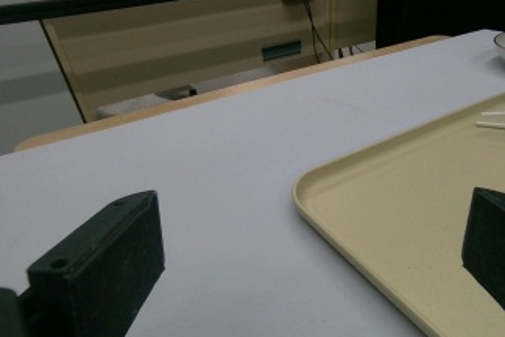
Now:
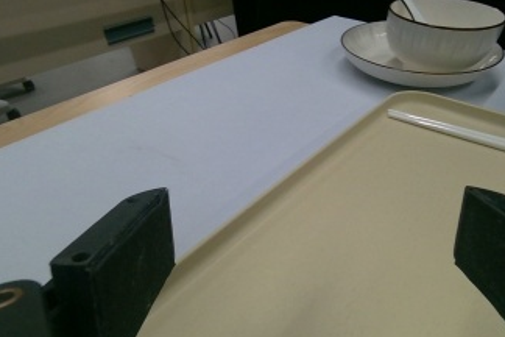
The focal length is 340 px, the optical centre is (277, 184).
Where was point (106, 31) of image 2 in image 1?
[264, 50]
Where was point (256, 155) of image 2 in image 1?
[416, 110]
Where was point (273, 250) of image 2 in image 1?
[434, 155]
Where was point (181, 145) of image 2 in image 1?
[358, 101]
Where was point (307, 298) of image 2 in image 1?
[461, 178]
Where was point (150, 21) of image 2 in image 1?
[299, 43]
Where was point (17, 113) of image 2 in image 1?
hidden
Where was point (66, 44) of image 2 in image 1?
[233, 58]
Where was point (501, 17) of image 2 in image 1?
out of view
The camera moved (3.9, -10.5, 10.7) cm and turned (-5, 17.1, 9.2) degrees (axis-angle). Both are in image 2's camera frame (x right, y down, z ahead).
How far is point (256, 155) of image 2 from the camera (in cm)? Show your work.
Match in image 1: (416, 110)
Lens distortion: small
Corrected for the turn = (416, 110) rotated by (5, -17.1, -9.2) degrees = (295, 72)
Parallax in y = 72 - 155 = -83 px
Pixels from centre = 72 - 184 = -112 px
Depth = (focal length × move down - pixels from centre × move ahead) / parallax = (340 × (-10.5) - (-112) × 10.7) / (-83) = (-3570 - (-1198.4)) / (-83) = -2371.6 / (-83) = 28.6 cm
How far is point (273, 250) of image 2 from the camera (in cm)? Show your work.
Match in image 1: (434, 155)
Lens distortion: small
Corrected for the turn = (434, 155) rotated by (5, -17.1, -9.2) degrees = (316, 113)
Parallax in y = 113 - 250 = -137 px
Pixels from centre = 113 - 184 = -71 px
Depth = (focal length × move down - pixels from centre × move ahead) / parallax = (340 × (-10.5) - (-71) × 10.7) / (-137) = (-3570 - (-759.7)) / (-137) = -2810.3 / (-137) = 20.5 cm
